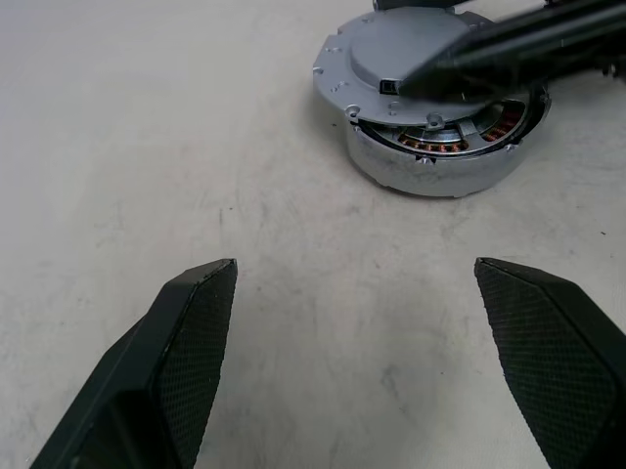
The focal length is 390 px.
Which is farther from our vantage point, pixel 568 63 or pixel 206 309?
pixel 568 63

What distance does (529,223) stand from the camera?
15.9 centimetres

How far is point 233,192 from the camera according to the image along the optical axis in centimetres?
18.1

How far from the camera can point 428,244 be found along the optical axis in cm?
15.8

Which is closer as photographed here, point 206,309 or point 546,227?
point 206,309

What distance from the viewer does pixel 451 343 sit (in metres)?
0.14

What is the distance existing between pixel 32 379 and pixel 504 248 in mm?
186

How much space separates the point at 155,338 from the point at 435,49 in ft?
0.50

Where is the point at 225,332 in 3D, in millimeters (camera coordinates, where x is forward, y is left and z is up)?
(94, 22, -24)

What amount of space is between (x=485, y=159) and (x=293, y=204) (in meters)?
0.08

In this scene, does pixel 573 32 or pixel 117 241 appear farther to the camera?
pixel 117 241

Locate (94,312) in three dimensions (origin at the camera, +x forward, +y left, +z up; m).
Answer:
(0.153, 0.088, -0.030)

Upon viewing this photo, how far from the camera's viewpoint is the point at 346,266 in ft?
0.52

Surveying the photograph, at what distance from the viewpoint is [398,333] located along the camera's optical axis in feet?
0.46

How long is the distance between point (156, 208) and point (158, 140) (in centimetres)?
4.5

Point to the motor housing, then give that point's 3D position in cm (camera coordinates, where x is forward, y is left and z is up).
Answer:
(446, 155), at (14.6, -5.0, 3.1)

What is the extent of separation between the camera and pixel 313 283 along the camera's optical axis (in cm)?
15.5

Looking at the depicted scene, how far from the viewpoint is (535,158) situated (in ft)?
0.57
